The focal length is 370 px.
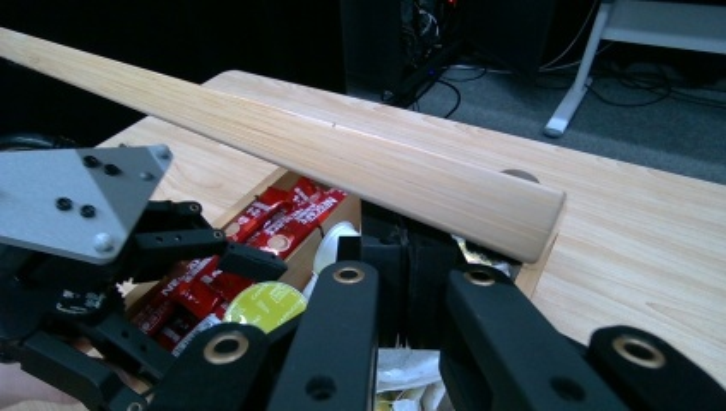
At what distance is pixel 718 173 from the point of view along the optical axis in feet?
3.943

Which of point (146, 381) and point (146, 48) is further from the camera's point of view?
point (146, 48)

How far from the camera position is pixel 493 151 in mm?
435

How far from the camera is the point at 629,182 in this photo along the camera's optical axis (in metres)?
0.377

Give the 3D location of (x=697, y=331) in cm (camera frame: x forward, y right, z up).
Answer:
(26.7, 24.2, -9.1)

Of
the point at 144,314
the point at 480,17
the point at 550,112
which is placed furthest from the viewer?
the point at 480,17

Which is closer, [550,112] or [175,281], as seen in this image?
[175,281]

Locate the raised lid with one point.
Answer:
(326, 154)

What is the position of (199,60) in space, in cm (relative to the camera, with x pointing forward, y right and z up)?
(111.8, -49.1, 43.6)

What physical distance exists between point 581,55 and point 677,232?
1.816m

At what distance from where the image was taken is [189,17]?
104.2 cm

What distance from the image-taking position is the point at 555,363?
5.1cm

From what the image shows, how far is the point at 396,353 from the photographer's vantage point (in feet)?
0.705

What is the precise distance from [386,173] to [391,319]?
32 millimetres

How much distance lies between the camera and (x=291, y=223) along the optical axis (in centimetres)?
28.1

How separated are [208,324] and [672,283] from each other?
35.0cm

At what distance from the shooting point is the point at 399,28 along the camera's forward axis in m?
1.500

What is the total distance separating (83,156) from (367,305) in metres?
0.137
